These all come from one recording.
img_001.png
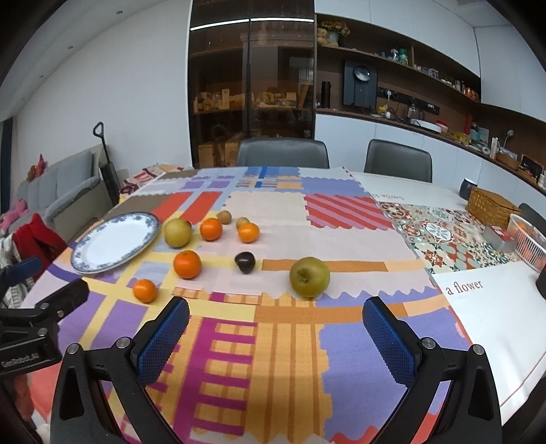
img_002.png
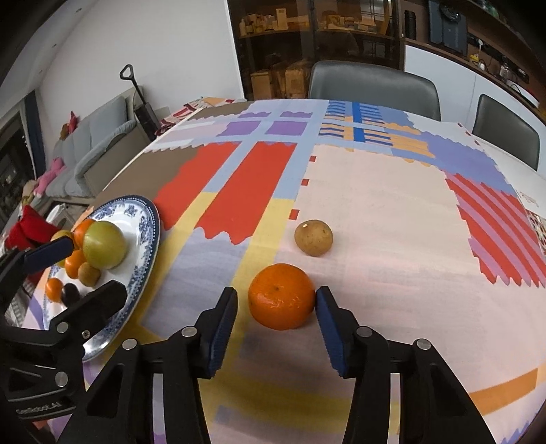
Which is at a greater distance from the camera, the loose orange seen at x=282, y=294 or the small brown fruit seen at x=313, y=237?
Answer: The small brown fruit
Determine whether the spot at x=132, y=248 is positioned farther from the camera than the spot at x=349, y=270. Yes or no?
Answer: Yes
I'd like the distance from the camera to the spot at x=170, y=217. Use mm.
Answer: 206 mm
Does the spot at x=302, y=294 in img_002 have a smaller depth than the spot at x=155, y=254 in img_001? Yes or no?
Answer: Yes
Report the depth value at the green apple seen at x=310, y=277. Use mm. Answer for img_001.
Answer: 232 mm
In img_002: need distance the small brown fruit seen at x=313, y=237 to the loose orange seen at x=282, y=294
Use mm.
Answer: 51 mm
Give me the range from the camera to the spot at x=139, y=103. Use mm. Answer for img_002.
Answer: 1273 mm
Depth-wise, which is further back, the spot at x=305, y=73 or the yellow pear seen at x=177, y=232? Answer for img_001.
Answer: The spot at x=305, y=73
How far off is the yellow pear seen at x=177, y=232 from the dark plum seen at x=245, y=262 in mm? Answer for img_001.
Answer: 126 mm
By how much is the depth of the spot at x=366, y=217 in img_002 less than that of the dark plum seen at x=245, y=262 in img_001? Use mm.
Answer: 99 mm
